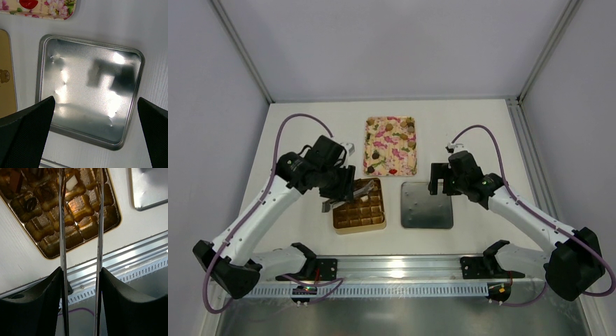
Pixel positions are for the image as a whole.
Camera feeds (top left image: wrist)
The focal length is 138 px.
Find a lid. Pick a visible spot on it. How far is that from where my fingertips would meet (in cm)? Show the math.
Where the fingertips would meet: pixel (95, 100), depth ≈ 14.9 cm
Lid: pixel (91, 87), depth ≈ 24.9 cm
Forward = object depth − fingertip depth = 24.9 − 14.9 = 10.0 cm
Right of the fingertips ≈ -1.0 cm
Down from the fingertips ≈ -1.0 cm
Straight-line distance = √(forward² + right² + down²) = √(10.0² + (-1.0)² + (-1.0)²) = 10.1 cm
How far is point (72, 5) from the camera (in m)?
0.23
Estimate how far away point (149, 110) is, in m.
0.12
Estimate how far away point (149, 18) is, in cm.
20.6
